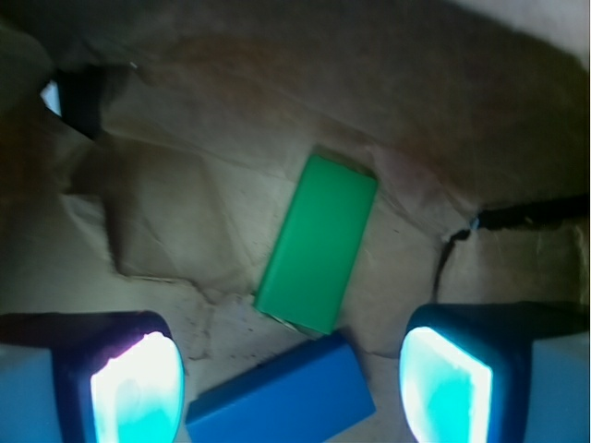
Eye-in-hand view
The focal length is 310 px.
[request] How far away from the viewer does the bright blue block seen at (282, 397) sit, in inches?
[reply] Approximately 4.2 in.
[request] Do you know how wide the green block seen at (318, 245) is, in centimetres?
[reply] Approximately 3.0 cm.
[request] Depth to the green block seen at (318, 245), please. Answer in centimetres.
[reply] Approximately 11.6 cm.
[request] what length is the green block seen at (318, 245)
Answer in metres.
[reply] Approximately 0.064 m.
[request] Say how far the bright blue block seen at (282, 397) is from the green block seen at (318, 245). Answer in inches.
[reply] Approximately 2.2 in.
